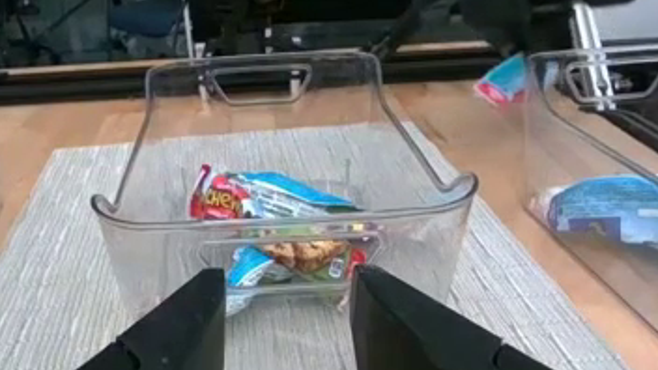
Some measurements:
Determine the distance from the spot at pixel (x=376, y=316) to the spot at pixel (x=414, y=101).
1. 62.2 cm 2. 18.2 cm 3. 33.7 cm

1

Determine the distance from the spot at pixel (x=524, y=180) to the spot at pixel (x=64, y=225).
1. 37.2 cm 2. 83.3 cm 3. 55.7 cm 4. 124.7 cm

1

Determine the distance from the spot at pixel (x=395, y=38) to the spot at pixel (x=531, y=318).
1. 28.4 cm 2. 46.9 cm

2

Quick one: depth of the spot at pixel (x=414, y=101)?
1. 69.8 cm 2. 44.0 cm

1

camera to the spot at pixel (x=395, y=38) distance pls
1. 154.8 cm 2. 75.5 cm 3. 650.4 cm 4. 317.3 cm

2

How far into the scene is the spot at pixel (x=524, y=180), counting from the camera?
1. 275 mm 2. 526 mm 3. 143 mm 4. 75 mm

2

